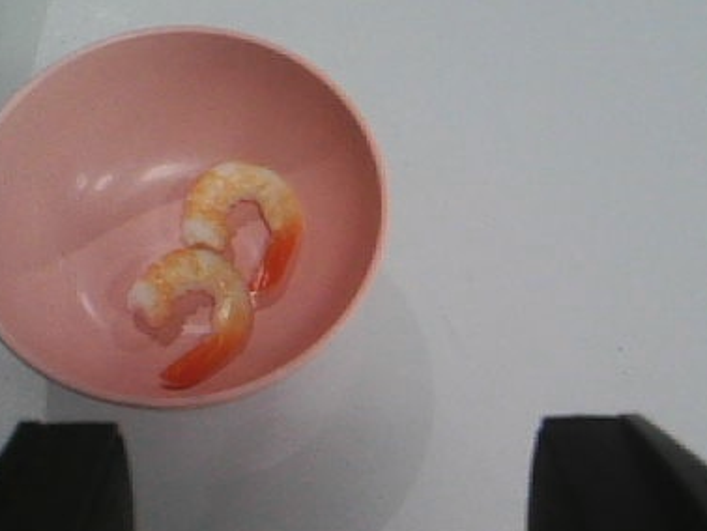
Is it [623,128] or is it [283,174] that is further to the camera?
[623,128]

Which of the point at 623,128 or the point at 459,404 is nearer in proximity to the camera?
the point at 459,404

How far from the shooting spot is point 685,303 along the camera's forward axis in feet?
1.150

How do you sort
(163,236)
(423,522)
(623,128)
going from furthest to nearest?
(623,128) → (163,236) → (423,522)

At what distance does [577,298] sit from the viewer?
0.349 metres

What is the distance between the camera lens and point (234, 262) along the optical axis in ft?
1.101

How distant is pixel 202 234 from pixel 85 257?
0.140ft

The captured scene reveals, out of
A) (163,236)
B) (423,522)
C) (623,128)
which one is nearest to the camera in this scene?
(423,522)

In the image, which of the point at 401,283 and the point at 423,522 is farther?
the point at 401,283

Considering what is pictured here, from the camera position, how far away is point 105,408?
323mm

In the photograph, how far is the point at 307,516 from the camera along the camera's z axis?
12.30 inches

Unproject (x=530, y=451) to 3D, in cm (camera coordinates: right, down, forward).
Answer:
(6.1, 6.4, 32.5)

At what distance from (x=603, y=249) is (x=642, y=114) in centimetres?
6.5

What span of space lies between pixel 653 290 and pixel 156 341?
0.184 metres

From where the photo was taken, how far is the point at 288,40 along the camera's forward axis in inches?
15.26

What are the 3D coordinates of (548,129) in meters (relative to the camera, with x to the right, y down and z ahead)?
(0.079, -0.055, 0.377)

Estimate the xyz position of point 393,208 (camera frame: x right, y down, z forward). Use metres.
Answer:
(0.016, -0.022, 0.359)

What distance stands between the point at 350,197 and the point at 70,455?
22.6cm

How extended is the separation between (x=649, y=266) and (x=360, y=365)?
11.7cm

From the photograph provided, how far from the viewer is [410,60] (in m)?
0.387

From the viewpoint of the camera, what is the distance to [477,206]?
36.1cm

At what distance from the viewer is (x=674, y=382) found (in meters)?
0.338

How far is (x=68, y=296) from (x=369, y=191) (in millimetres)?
111
